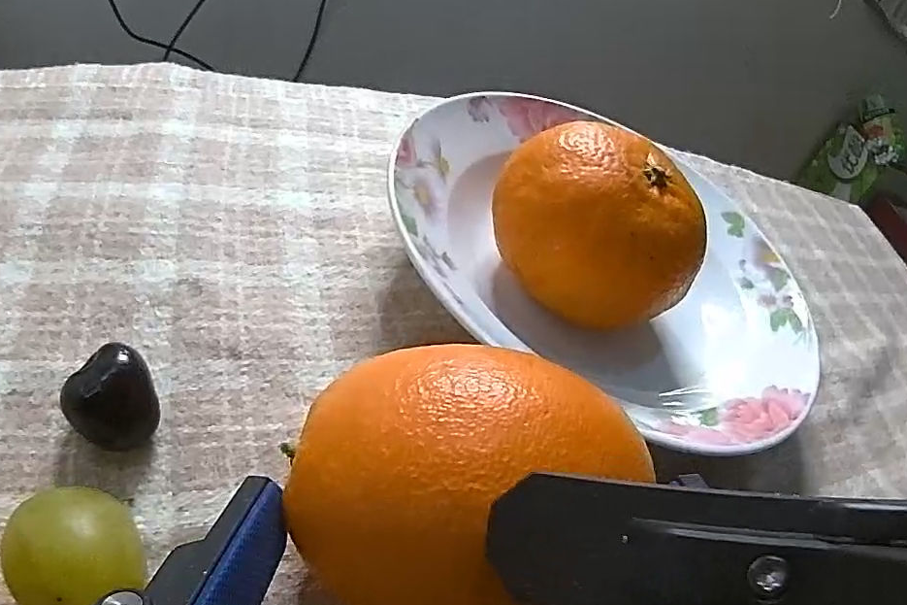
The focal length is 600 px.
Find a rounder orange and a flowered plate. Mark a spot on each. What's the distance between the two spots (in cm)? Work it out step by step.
Rounder orange: at (598, 224), depth: about 17.0 cm
Flowered plate: at (738, 399), depth: about 19.0 cm
Difference across the image: about 7.7 cm
Depth difference = 19.0 - 17.0 = 2.0 cm
Straight-line distance = sqrt(difference across the image^2 + depth difference^2) = sqrt(7.7^2 + 2.0^2) = 8.0 cm
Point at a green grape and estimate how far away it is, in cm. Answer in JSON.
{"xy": [74, 554], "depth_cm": 9.0}
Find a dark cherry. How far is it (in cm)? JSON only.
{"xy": [110, 396], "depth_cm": 11.9}
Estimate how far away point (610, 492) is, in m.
0.075
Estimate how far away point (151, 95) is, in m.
0.218
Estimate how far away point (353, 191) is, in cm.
22.3
